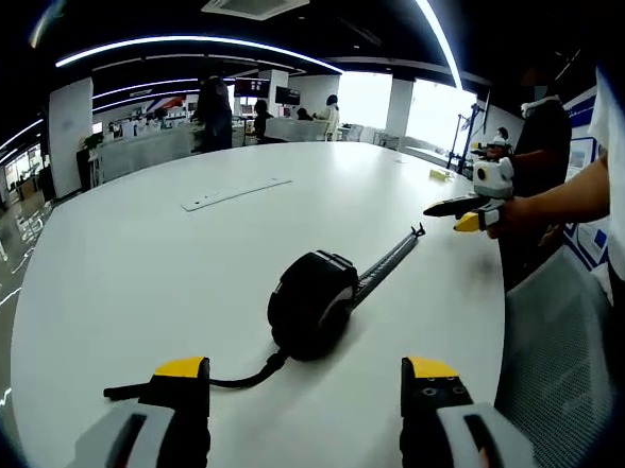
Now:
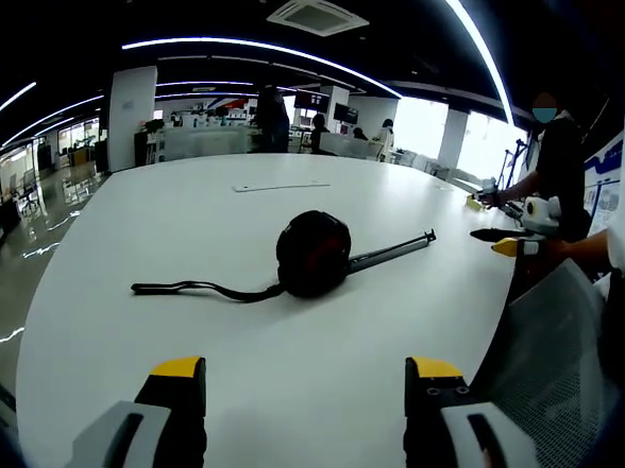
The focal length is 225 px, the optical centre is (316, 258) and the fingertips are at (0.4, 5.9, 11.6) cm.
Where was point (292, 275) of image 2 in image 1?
[294, 341]
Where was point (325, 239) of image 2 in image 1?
[333, 291]
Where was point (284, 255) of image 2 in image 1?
[279, 317]
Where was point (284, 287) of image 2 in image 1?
[286, 353]
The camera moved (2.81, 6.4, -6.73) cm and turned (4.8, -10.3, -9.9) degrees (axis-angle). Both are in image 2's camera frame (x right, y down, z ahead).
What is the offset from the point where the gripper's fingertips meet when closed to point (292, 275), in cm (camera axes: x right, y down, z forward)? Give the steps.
Match in image 1: (294, 341)
Lens distortion: small
Corrected for the turn = (294, 341) rotated by (-4.8, 10.3, 9.9) degrees = (318, 361)
Parallax in y = 361 - 275 = 86 px
Pixels from centre = 361 - 258 = 103 px
Depth = (focal length · move down - pixels from centre · move ahead) / parallax = (225 · 6.4 - 103 · (-6.73)) / 86 = (1440 - (-693.19)) / 86 = 2133.19 / 86 = 24.8 cm
Right of the camera = (x - centre x) · depth / focal length = (292 - 316) · 24.8 / 225 = -2.6 cm
Down from the camera = (y - centre y) · depth / focal length = (275 - 258) · 24.8 / 225 = 1.9 cm
From the fingertips = (right, down, depth) - fingertips = (-2.6, 1.9, 24.8) - (0.4, 5.9, 11.6) = (-3.0, -4.0, 13.2) cm
Would closing now pinch that exact spot? no
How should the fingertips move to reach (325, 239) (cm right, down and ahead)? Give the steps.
Match in image 1: (333, 291)
Lens distortion: small
Corrected for the turn = (333, 291) rotated by (-4.8, 10.3, 9.9) degrees = (367, 318)
Parallax in y = 318 - 239 = 79 px
Pixels from centre = 318 - 258 = 60 px
Depth = (focal length · move down - pixels from centre · move ahead) / parallax = (225 · 6.4 - 60 · (-6.73)) / 79 = (1440 - (-403.8)) / 79 = 1843.8 / 79 = 23.3 cm
Right of the camera = (x - centre x) · depth / focal length = (325 - 316) · 23.3 / 225 = 0.9 cm
Down from the camera = (y - centre y) · depth / focal length = (239 - 258) · 23.3 / 225 = -2.0 cm
From the fingertips = (right, down, depth) - fingertips = (0.9, -2.0, 23.3) - (0.4, 5.9, 11.6) = (0.5, -7.9, 11.7) cm
Would closing now pinch that exact spot? no
